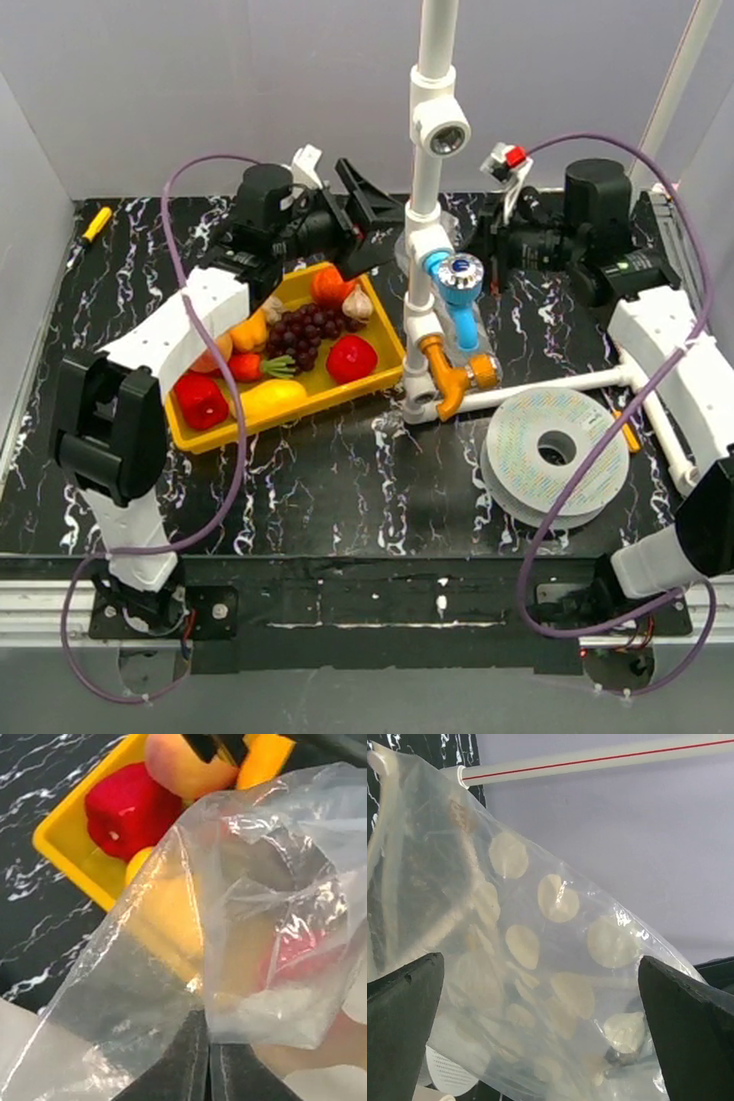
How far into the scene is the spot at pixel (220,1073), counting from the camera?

I'd say 9.9 cm.

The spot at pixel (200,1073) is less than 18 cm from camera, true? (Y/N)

Y

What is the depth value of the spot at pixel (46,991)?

54.4 cm.

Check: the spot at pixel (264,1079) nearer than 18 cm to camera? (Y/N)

Y

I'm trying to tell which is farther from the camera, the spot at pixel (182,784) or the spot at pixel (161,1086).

That's the spot at pixel (182,784).

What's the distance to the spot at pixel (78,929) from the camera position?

Looks like 56.3 cm.

